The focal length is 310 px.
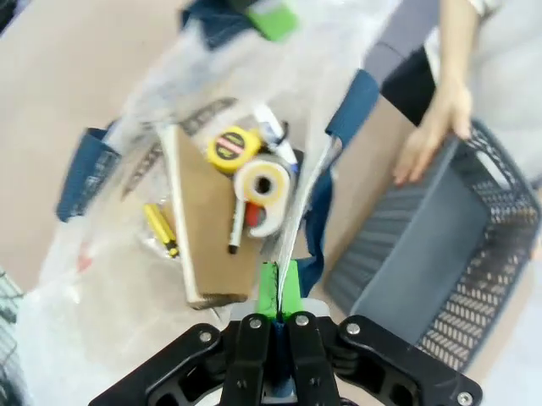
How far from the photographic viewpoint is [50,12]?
1.259 ft

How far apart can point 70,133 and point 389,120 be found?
502 millimetres

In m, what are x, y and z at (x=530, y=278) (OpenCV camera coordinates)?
(0.581, 0.157, 0.503)

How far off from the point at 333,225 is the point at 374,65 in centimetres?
71.4

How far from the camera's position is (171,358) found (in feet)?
0.292

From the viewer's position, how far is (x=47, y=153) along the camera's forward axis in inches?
14.99

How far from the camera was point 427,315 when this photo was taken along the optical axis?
45.8 cm

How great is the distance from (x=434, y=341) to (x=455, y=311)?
0.061 m

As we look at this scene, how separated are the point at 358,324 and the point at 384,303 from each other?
0.387 m

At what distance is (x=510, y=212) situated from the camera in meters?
0.423

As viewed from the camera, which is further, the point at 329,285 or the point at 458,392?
the point at 329,285

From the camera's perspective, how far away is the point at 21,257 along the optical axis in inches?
14.25

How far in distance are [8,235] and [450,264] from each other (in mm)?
740

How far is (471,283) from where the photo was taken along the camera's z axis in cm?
43.6

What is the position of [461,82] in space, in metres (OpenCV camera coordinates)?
(0.236, -0.158, 0.311)

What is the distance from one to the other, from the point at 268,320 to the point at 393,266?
395 millimetres

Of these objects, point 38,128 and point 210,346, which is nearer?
point 210,346

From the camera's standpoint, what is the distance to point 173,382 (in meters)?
0.083

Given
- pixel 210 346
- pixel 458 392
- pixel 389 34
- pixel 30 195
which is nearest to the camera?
pixel 458 392

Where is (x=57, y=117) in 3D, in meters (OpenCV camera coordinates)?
(-0.335, -0.144, 0.385)

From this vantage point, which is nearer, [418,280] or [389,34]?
[418,280]

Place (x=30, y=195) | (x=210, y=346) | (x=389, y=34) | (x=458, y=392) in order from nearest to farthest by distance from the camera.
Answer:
(x=458, y=392) → (x=210, y=346) → (x=30, y=195) → (x=389, y=34)

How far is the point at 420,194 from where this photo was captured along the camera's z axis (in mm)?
329
